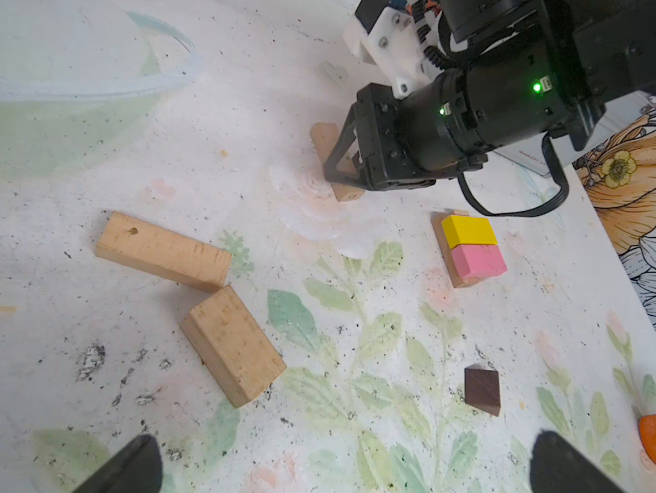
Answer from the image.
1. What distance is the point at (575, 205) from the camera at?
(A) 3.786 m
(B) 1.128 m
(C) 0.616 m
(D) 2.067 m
C
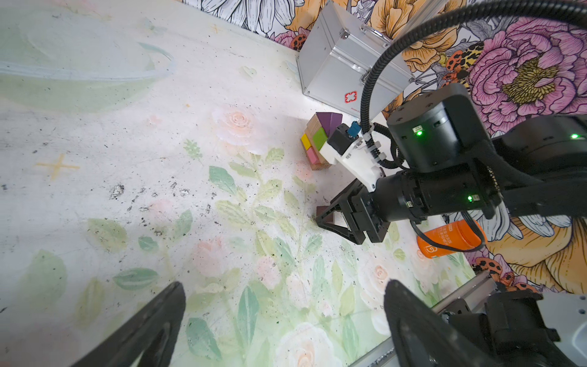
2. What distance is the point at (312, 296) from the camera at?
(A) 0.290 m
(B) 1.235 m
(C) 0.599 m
A
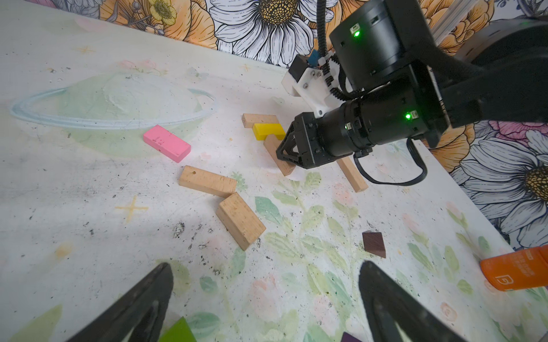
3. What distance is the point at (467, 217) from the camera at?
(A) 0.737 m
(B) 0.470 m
B
